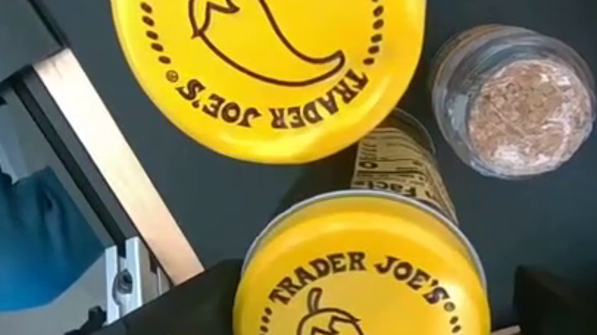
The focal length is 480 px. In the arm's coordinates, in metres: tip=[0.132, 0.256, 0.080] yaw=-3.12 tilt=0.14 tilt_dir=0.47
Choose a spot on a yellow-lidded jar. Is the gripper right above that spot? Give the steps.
Yellow-lidded jar: at (360, 316)
Where the gripper would land: (385, 278)
Gap right in the picture ≈ -0.004 m
Gap up in the picture ≈ 0.007 m (measured in the arm's xy plane; from this camera angle, the point appears below the landing spot)
Picture right, in the arm's axes = (cos(yaw), sin(yaw)) = (cos(-3.12), sin(-3.12)) = (-1.000, -0.022)
Picture up, in the arm's axes = (-sin(yaw), cos(yaw)) = (0.022, -1.000)
Move = gap right · picture right + gap up · picture up = -0.004 · (-1.000, -0.022) + 0.007 · (0.022, -1.000) = (0.004, -0.007) m
New position = tip + move = (0.132, 0.256) + (0.004, -0.007) = (0.136, 0.249) m
Distance to move = √(0.004² + (-0.007)²) = 0.008 m
Lined up (within 0.02 m)? 0.008 < 0.02, so yes
